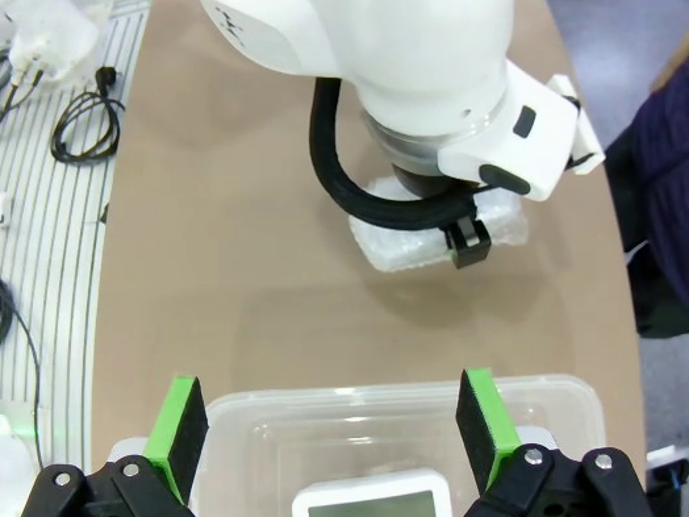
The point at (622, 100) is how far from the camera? 1545 millimetres
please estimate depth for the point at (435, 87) 208 millimetres
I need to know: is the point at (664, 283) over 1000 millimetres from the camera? no
